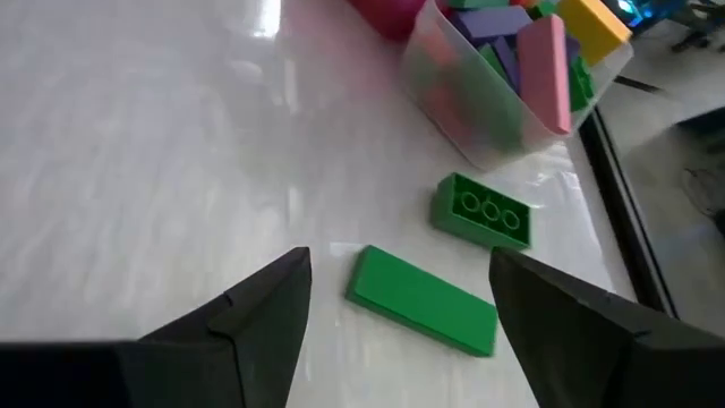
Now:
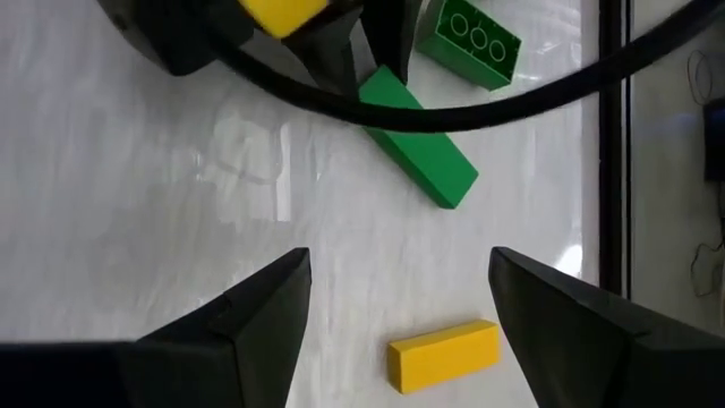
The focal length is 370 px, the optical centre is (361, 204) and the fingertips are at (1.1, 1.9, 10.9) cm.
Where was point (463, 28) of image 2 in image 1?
[475, 205]
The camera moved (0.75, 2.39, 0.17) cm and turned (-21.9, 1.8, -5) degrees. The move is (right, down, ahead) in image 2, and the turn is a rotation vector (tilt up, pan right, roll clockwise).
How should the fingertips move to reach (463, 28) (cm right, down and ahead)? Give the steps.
Same point in image 1: (475, 205)
Lens distortion: small
Without the rotation = (475, 205) rotated by (21.9, -1.8, 5) degrees = (476, 68)
Parallax in y = 68 − 28 = 40 px
Pixels from centre = 68 − 204 = -136 px
Depth = (focal length × move down − pixels from centre × move ahead) ÷ parallax = (370 × 2.39 − (-136) × 0.17) ÷ 40 = (884.3 − (-23.12)) ÷ 40 = 907.42 ÷ 40 = 22.7 cm
Right of the camera = (x − centre x) × depth ÷ focal length = (463 − 361) × 22.7 ÷ 370 = 6.3 cm
Down from the camera = (y − centre y) × depth ÷ focal length = (28 − 204) × 22.7 ÷ 370 = -10.8 cm
From the fingertips = (right, down, depth) − fingertips = (6.3, -10.8, 22.7) − (1.1, 1.9, 10.9) = (5.2, -12.7, 11.8) cm
Would closing now pinch that exact spot? no
